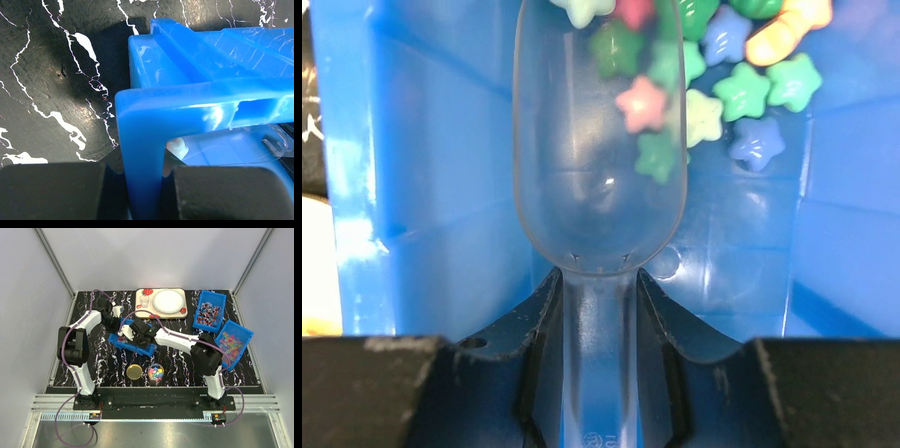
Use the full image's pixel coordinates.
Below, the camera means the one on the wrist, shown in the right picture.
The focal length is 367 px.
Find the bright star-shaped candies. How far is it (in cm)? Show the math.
Location: (741, 89)
Edges: (722, 114), (764, 76)
Span in pixels = sqrt((764 - 722)**2 + (114 - 76)**2) = 57 px
True span ~ 2.5 cm
Distance = focal length * true span / span in pixels = 367 * 2.5 / 57 = 16.1 cm
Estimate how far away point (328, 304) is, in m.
0.187
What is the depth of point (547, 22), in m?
0.124
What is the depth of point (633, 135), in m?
0.129
